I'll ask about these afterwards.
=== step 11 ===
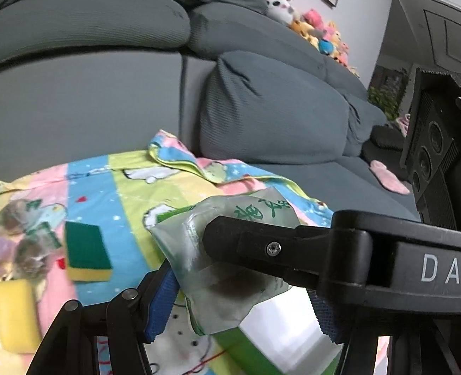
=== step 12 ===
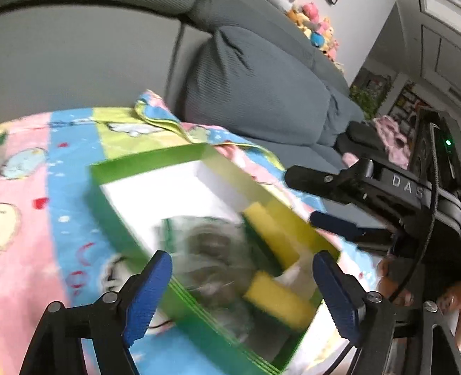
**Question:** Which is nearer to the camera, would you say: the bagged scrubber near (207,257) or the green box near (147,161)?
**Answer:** bagged scrubber

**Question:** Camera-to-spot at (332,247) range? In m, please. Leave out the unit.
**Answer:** 0.268

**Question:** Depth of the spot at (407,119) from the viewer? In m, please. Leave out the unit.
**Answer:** 3.098

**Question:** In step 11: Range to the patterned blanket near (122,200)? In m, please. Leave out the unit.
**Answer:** 0.398

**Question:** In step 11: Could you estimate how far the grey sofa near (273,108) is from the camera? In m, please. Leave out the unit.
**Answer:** 0.584

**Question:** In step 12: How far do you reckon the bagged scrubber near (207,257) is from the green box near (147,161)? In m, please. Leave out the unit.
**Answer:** 0.155

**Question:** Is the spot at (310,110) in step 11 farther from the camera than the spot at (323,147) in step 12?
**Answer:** no

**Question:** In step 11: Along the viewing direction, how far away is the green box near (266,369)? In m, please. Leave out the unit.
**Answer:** 0.182

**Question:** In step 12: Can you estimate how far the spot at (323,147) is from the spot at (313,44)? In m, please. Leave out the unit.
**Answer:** 0.638

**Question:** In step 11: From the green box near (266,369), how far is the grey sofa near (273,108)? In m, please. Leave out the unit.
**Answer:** 0.597

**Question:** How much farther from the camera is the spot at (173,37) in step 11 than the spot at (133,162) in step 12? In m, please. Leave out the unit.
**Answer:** 0.243

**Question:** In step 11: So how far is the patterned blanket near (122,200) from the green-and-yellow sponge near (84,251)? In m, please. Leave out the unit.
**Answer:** 0.170

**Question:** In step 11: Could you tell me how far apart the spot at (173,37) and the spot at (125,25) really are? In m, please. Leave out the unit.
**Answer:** 0.149

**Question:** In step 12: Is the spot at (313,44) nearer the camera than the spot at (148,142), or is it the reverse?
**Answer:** spot at (148,142)

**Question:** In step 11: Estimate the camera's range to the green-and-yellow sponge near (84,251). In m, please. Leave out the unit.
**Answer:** 0.240

